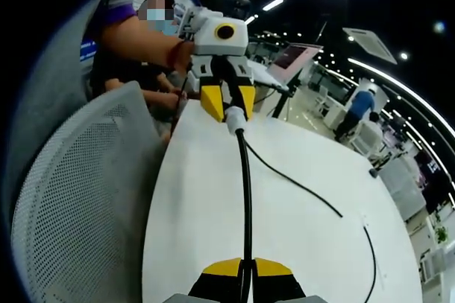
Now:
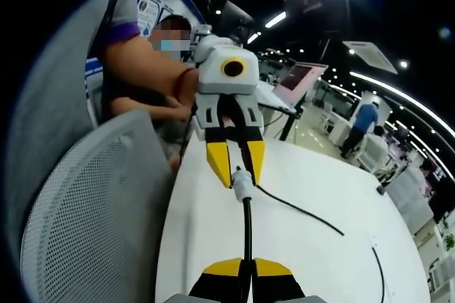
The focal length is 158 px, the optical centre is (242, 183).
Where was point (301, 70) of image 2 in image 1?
[296, 50]
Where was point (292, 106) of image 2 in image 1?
[284, 84]
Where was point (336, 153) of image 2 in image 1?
[330, 136]
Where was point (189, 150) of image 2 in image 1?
[180, 121]
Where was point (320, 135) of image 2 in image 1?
[314, 117]
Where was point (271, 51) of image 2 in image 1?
[268, 34]
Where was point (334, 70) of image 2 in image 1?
[332, 55]
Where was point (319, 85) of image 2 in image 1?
[316, 69]
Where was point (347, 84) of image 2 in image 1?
[344, 70]
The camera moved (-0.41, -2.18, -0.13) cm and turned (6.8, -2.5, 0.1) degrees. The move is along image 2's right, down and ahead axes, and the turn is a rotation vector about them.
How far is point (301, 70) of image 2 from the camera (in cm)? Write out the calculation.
Same point in image 1: (296, 50)
Lens distortion: too large to triangulate
Estimated depth ≈ 55.8 cm
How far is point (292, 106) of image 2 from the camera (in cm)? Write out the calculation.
Same point in image 1: (284, 84)
Lens distortion: too large to triangulate
Estimated depth ≈ 54.0 cm
